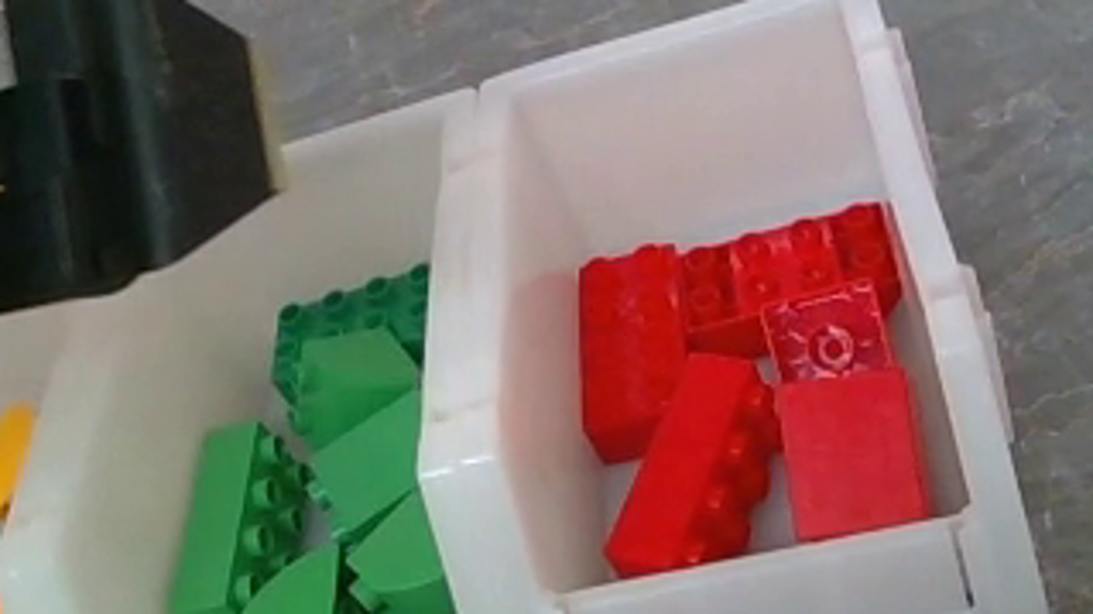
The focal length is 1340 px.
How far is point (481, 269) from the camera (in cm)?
35.0
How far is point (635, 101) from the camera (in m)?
0.396
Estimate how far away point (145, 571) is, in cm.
36.7
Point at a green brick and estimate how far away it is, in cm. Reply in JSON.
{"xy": [248, 499], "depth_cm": 38.8}
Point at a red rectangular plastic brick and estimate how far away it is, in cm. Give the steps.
Location: (858, 475)
Edges: (788, 463), (920, 444)
Size in the image = √((920 - 788)² + (463 - 444)²) = 133 px
Physical size ≈ 3.2 cm
Depth = focal length × physical size / size in the image = 1340 × 3.2 / 133 = 32.2 cm
